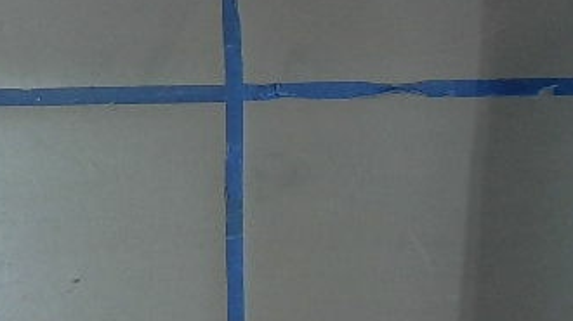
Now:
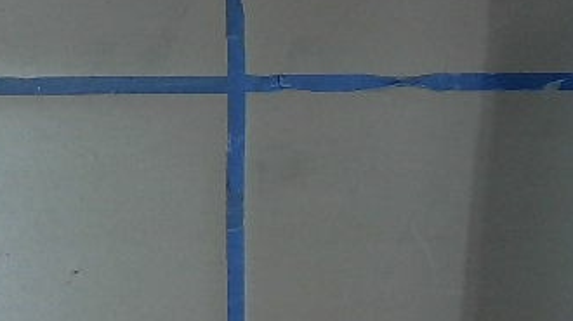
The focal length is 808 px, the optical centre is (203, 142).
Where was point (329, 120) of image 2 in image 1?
[326, 127]
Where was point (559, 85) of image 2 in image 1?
[554, 90]
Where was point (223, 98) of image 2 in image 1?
[221, 106]
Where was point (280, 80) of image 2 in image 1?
[277, 88]
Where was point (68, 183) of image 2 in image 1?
[68, 192]
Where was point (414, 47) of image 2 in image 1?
[409, 54]
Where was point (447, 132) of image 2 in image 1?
[442, 138]
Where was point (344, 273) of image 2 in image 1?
[343, 278]
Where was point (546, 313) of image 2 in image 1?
[543, 316]
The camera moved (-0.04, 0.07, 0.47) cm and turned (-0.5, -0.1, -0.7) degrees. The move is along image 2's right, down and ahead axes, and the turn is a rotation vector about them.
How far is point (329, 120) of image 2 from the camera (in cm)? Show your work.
Same point in image 1: (326, 127)
Lens distortion: small
With the camera's turn undone = (326, 127) rotated by (0.5, 0.1, 0.7) degrees = (328, 121)
Parallax in x = 328 - 329 = -1 px, too small to triangulate
Depth ~ 45.5 cm
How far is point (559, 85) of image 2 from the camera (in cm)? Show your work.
Same point in image 1: (554, 90)
Lens distortion: small
With the camera's turn undone = (554, 90) rotated by (0.5, 0.1, 0.7) degrees = (557, 87)
Parallax in x = 557 - 559 = -2 px, too small to triangulate
Depth ~ 45.0 cm
